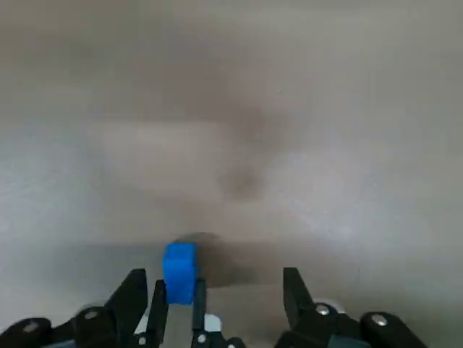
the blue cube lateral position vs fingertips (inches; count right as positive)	-0.9
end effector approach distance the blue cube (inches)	0.5
